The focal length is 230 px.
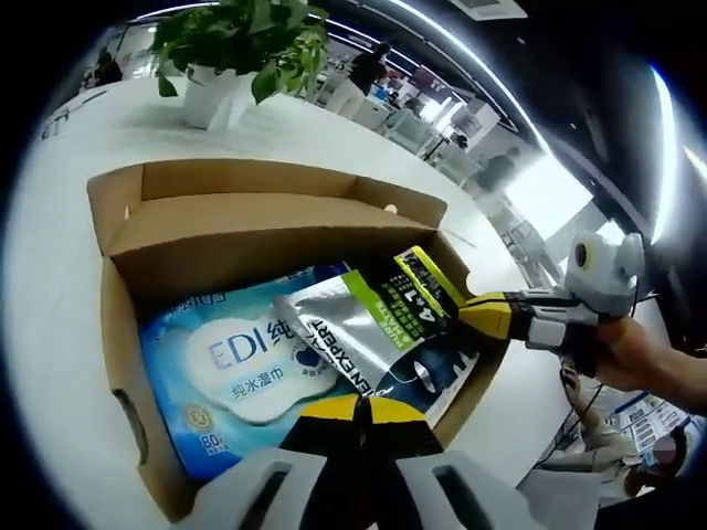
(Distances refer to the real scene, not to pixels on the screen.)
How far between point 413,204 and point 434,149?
3.222 meters

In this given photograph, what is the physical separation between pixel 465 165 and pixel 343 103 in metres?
1.753

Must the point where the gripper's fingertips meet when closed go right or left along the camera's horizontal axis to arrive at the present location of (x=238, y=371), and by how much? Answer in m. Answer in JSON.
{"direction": "left", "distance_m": 0.070}

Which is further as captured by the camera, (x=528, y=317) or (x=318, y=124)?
(x=318, y=124)

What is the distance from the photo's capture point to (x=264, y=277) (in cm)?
15.4

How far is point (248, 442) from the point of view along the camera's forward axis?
0.094 metres

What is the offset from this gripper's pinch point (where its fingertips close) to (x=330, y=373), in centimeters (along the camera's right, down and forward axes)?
(-1.8, 0.4, 1.5)

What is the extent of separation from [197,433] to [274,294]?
0.105 metres

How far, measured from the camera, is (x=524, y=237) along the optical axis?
3166mm

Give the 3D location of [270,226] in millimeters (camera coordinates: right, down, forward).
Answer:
(-55, -35, 125)

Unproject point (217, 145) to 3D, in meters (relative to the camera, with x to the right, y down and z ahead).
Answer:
(-0.241, -0.233, 0.271)

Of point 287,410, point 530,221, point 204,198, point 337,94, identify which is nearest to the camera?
point 287,410

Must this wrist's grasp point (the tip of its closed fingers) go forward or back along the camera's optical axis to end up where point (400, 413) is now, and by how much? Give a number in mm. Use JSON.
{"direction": "back", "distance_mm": 39}

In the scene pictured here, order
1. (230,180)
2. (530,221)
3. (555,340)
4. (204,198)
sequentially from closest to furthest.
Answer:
(555,340), (204,198), (230,180), (530,221)

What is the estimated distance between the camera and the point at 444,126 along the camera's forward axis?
107.44 inches

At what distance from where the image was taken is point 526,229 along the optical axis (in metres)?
3.155

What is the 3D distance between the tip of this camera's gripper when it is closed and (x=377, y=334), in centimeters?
4.1

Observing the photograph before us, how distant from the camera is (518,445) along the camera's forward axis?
0.839 ft

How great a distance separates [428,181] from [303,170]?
2.017ft

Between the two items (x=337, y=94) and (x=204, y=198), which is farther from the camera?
(x=337, y=94)

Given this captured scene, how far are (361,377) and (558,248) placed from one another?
4.547 metres

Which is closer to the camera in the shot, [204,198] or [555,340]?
[555,340]

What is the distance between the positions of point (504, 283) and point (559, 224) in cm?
408.7

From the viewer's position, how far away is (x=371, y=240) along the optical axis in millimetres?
192

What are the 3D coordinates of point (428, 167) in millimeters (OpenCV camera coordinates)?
(288, -540, 920)

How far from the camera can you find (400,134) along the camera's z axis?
2164 millimetres

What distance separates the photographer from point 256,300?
144 millimetres
